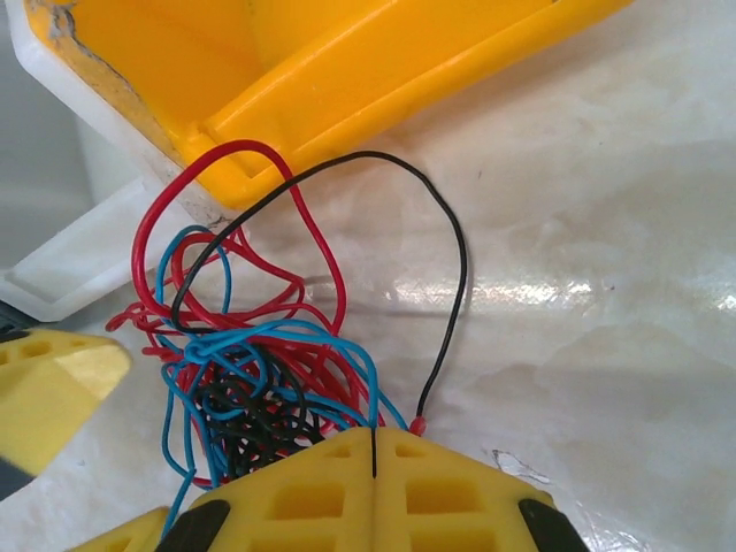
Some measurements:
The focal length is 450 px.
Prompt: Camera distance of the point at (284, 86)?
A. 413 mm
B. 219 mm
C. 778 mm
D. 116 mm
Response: D

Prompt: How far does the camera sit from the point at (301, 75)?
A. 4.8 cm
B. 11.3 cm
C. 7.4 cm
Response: B

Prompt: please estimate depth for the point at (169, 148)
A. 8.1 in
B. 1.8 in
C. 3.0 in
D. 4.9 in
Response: D

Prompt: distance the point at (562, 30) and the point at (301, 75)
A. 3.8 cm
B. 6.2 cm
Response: B

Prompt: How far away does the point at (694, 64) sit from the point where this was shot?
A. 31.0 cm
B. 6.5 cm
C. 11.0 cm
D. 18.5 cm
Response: C

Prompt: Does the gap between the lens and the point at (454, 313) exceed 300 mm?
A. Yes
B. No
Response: B

